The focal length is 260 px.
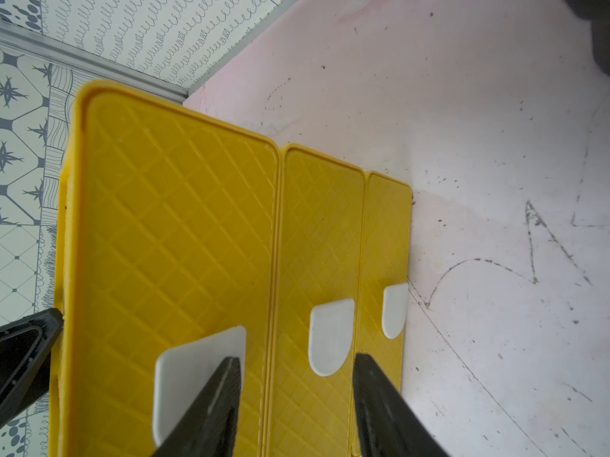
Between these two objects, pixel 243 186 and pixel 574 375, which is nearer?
pixel 243 186

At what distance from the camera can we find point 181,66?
556 mm

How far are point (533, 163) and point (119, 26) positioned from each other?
63.4 centimetres

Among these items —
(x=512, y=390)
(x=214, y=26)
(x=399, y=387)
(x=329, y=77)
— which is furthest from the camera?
(x=214, y=26)

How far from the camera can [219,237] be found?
9.9 cm

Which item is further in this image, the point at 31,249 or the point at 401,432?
the point at 31,249

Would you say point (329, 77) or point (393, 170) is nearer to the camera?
point (393, 170)

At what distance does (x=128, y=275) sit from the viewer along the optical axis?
0.08 metres

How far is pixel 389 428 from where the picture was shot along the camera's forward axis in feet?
0.21

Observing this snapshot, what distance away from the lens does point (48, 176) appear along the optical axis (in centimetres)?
49.4

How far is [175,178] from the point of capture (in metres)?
0.09

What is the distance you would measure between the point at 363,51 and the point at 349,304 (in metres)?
0.25

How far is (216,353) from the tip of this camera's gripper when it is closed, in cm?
3.0

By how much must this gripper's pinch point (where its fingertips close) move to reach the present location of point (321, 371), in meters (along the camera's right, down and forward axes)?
(0.012, 0.021, 0.041)

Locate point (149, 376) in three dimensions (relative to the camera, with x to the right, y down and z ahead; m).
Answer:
(-0.053, 0.046, 0.085)

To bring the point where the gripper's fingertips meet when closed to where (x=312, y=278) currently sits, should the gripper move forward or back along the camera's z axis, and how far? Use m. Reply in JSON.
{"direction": "forward", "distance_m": 0.044}

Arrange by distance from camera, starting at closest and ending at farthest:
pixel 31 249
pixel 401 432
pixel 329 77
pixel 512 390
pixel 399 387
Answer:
pixel 401 432, pixel 512 390, pixel 399 387, pixel 329 77, pixel 31 249

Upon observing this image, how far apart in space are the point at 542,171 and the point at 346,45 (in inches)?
8.62

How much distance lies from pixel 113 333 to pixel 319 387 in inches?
4.43

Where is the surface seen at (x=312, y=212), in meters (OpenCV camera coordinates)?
(0.003, -0.008, 0.136)

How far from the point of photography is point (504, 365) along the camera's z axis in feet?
0.60

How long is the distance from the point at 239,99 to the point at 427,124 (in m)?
0.33

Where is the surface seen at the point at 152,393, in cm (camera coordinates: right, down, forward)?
(-5.2, 5.2, 8.6)

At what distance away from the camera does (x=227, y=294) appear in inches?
4.06

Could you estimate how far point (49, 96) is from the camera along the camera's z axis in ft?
1.61

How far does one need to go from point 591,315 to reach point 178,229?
0.23 m

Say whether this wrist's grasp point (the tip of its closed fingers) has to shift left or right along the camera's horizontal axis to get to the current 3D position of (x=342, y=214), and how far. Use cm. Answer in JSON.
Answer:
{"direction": "right", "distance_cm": 2.6}
